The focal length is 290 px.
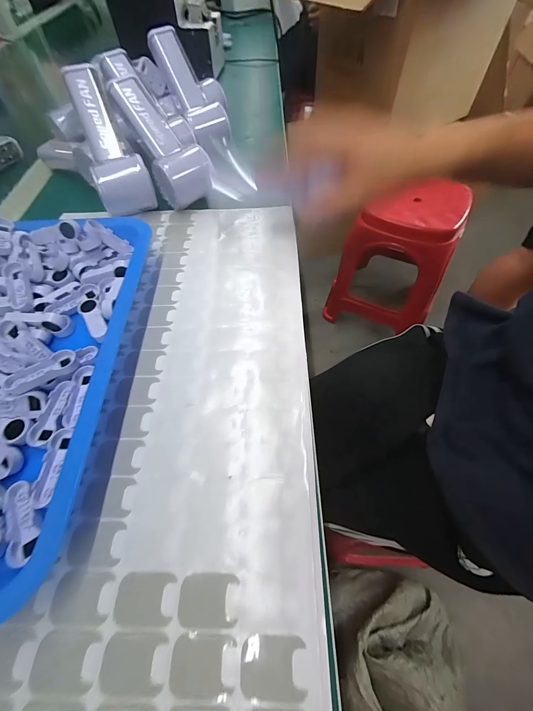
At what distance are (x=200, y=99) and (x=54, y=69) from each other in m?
1.42

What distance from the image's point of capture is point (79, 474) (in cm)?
19.8

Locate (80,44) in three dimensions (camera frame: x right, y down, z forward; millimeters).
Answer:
(-745, -1251, 1168)

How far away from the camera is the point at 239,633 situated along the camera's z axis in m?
0.16

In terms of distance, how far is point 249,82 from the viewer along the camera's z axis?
0.67 metres

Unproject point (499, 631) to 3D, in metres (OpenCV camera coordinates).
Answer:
(0.613, 0.728, 0.767)

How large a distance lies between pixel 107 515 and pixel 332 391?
276 millimetres

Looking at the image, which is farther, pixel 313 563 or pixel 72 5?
pixel 72 5

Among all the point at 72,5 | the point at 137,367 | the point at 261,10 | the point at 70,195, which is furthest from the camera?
the point at 72,5

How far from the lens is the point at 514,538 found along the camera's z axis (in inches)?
10.61

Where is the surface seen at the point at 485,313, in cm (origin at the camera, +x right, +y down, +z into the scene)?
(27.8, -5.4, 36.9)

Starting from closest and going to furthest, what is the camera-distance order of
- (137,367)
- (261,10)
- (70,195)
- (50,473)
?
(50,473), (137,367), (70,195), (261,10)

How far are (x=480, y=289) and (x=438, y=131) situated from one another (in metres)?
0.63

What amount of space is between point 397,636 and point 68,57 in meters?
2.11

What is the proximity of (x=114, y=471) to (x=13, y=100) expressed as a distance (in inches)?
48.47

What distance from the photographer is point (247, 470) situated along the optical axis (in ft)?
0.66

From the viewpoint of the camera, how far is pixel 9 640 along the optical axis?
160 mm

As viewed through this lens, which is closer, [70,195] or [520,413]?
[520,413]

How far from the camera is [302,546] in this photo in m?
0.17

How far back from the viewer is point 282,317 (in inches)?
10.64

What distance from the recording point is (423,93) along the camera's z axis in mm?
1046

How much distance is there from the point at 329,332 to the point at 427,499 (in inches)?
34.14

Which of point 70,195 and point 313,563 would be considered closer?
point 313,563
